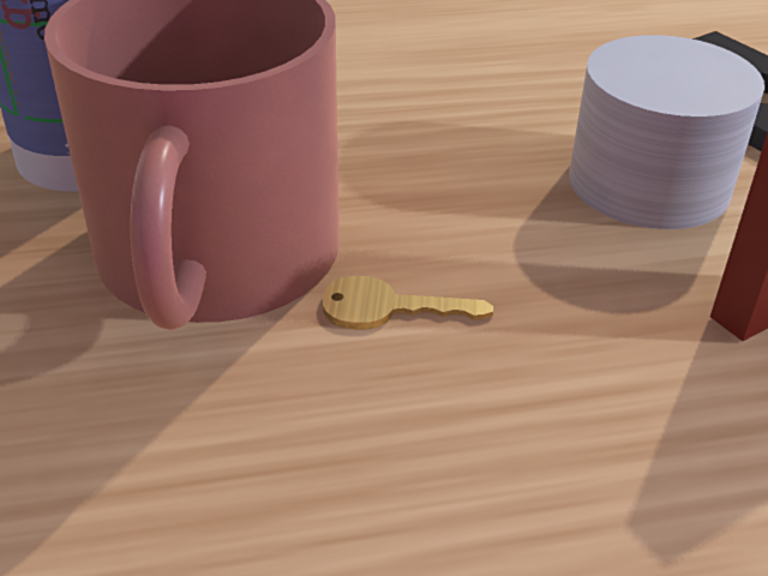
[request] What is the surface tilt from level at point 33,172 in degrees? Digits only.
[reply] 90
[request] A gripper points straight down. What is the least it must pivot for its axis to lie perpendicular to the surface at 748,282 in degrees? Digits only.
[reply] 90
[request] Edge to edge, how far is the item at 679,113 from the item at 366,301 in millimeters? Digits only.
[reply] 70
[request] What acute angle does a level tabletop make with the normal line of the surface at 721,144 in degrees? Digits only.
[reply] 0
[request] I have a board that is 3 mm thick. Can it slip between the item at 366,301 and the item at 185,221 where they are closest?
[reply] yes
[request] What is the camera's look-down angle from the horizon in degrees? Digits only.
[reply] 40
